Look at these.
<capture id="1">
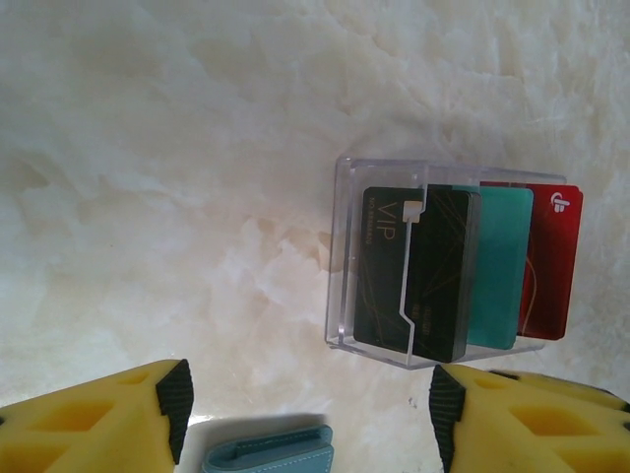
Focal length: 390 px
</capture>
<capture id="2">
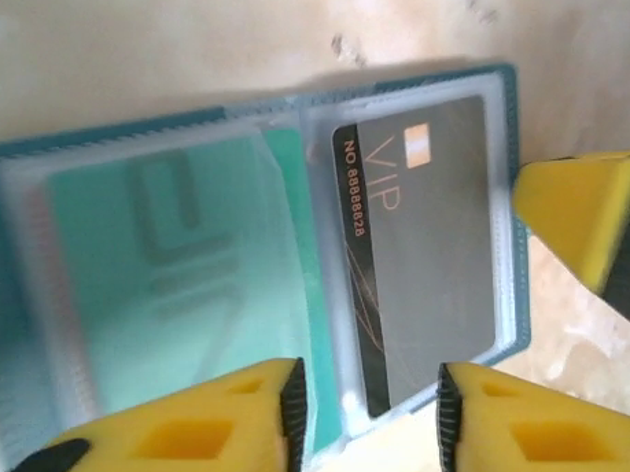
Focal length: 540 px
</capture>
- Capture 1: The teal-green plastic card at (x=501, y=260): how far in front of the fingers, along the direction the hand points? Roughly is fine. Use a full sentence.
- Moving straight along its axis, the tool tip reaches the level of the teal-green plastic card at (x=501, y=260) after 109 mm.
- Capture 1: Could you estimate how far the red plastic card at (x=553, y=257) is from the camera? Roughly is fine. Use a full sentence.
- Relative to the camera, the red plastic card at (x=553, y=257) sits at a depth of 217 mm.
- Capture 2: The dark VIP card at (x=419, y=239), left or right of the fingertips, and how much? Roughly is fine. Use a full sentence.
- Compared with the fingertips, the dark VIP card at (x=419, y=239) sits off to the side by 13 mm right.
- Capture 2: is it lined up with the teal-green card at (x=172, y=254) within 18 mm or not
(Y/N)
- N
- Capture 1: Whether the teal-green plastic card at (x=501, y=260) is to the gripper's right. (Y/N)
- Y
